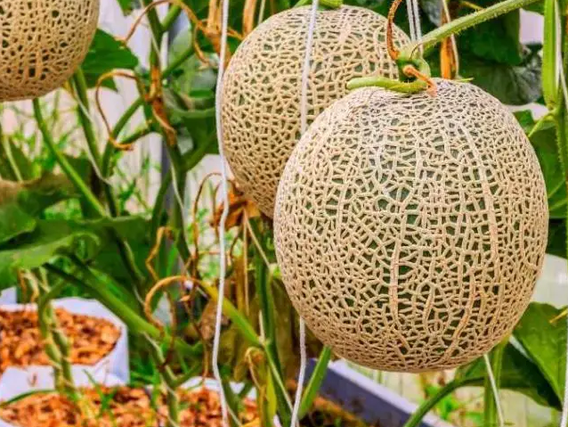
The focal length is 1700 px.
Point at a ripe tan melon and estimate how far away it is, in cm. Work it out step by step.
Position in the image: (411, 227)
Edge pixels: (378, 367), (444, 82)
Span in the image = √((444 - 378)² + (367 - 82)²) = 293 px
Actual span ≈ 14.4 cm
Depth = focal length · actual span / span in the image = 1700 · 14.4 / 293 = 83.5 cm
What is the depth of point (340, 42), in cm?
95.3
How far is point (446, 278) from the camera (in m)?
0.830
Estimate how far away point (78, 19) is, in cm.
112.9
